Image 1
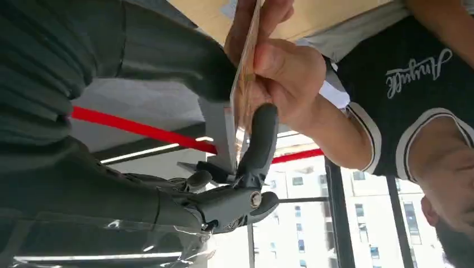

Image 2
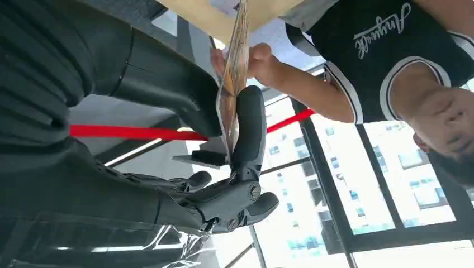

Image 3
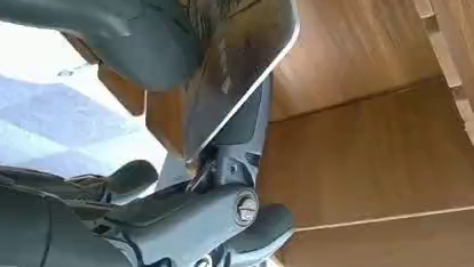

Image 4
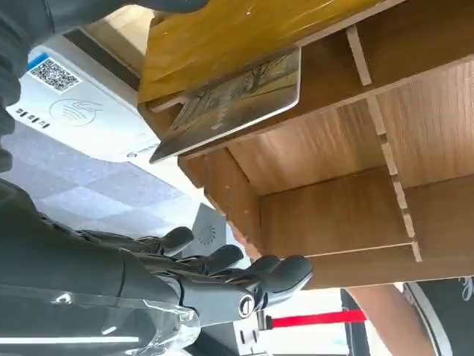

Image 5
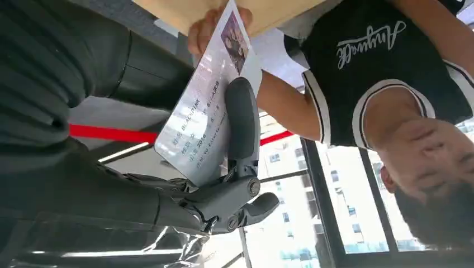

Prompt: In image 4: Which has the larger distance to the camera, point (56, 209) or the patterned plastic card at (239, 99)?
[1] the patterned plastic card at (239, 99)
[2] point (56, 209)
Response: 2

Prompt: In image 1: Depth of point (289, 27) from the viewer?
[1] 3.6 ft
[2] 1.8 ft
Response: 2

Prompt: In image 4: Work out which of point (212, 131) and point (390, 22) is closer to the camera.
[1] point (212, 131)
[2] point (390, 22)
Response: 1

